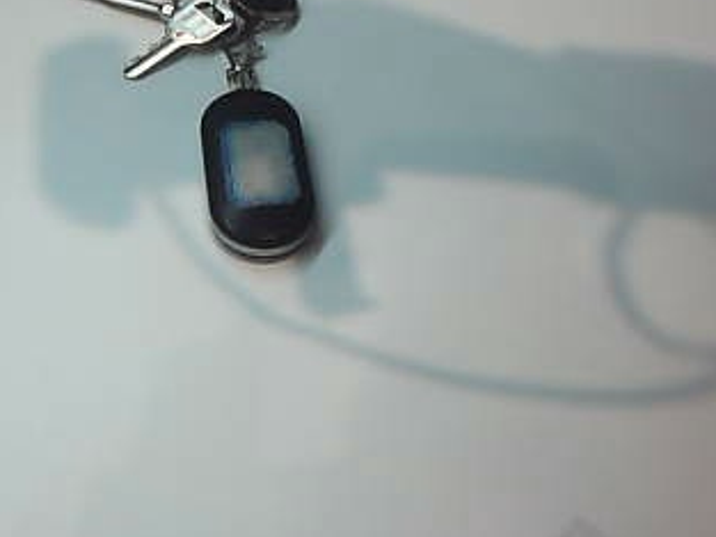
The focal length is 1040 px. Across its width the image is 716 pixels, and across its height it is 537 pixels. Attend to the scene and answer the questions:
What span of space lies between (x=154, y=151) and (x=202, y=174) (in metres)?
0.020

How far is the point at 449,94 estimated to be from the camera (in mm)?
379

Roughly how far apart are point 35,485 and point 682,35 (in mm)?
291

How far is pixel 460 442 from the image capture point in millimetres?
298

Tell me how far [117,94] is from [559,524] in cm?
20.4

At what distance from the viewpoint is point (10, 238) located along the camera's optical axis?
32.1 cm

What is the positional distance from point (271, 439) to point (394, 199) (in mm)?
98

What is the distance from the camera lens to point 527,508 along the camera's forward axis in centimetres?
28.8

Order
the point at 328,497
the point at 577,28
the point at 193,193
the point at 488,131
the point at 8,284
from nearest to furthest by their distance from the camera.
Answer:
the point at 328,497, the point at 8,284, the point at 193,193, the point at 488,131, the point at 577,28

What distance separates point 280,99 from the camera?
0.349m

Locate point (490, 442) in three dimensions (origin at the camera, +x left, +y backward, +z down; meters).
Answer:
(-0.037, -0.299, 0.049)

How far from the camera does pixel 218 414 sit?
294mm

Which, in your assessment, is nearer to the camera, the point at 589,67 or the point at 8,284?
the point at 8,284

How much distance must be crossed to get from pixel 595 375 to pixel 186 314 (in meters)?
0.123

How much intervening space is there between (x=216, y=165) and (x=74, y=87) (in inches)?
2.87

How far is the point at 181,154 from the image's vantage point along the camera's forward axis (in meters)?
0.349

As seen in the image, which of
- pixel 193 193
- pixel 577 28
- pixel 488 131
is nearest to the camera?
pixel 193 193

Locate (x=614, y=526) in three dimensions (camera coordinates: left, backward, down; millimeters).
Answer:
(-68, -289, 69)

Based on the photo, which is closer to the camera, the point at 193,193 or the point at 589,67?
the point at 193,193

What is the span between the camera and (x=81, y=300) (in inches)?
12.23

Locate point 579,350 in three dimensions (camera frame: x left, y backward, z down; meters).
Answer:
(-0.066, -0.320, 0.024)

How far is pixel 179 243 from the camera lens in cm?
32.7

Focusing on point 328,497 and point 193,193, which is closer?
point 328,497
